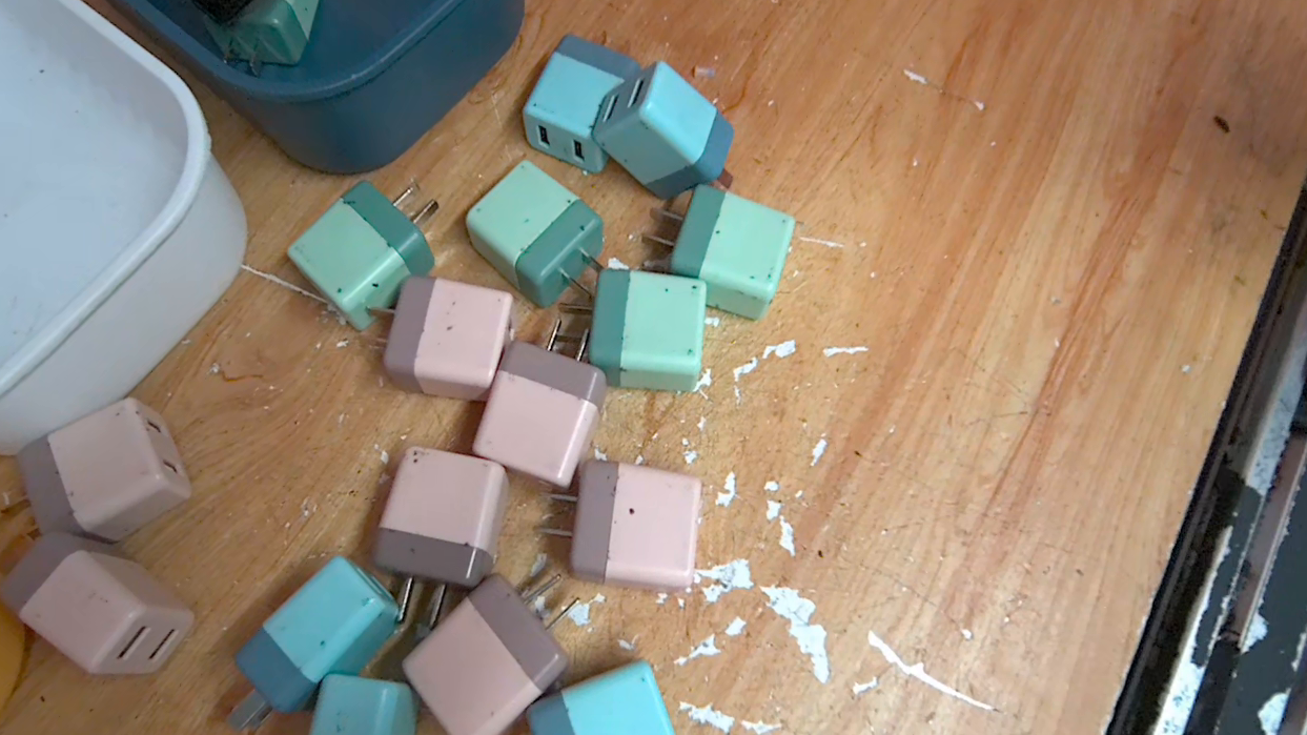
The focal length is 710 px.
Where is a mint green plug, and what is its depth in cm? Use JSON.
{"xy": [649, 306], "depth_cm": 28.4}
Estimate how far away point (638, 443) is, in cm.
29.5
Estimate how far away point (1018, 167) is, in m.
0.336
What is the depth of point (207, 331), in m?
0.310
